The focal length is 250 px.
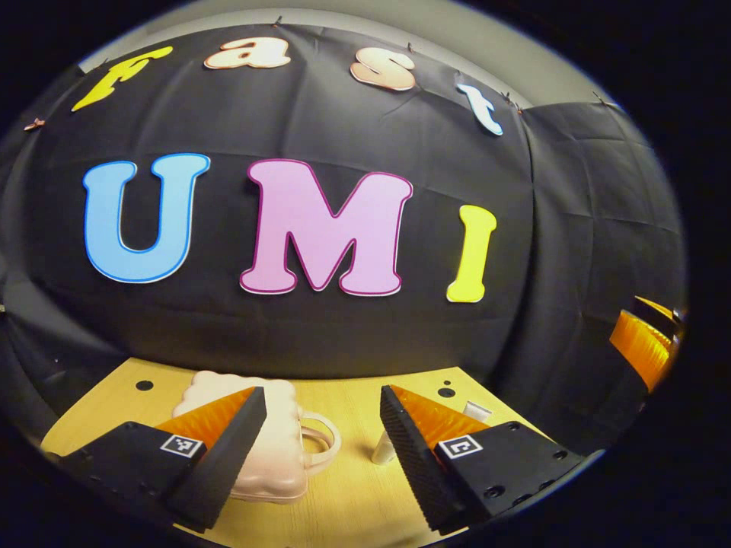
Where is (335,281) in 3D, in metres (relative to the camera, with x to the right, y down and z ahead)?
(-0.067, 0.021, 0.546)

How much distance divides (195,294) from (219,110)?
0.509 m

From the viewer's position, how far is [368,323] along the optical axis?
0.600 metres

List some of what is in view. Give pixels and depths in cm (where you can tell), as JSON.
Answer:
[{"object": "white tube", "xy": [383, 449], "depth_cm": 32.5}, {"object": "wooden table", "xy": [349, 495]}, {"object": "closed pale pink suitcase", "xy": [276, 457]}]

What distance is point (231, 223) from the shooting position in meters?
0.435

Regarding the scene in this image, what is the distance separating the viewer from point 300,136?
0.455 meters

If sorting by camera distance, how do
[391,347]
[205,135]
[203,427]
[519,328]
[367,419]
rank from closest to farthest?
1. [203,427]
2. [205,135]
3. [367,419]
4. [391,347]
5. [519,328]

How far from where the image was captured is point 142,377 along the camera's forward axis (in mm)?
394

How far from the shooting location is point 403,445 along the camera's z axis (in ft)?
0.276

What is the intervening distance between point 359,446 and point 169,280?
1.938 feet

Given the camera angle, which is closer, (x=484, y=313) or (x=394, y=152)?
(x=394, y=152)

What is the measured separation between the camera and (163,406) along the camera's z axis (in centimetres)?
33.0

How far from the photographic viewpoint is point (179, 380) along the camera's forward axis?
1.490ft

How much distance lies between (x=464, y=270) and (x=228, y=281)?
0.611 metres

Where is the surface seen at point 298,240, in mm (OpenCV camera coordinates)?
(-140, -82, 491)

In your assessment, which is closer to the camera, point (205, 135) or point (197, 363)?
point (205, 135)

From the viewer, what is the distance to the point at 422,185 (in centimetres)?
56.8

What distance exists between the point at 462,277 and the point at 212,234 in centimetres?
64.9
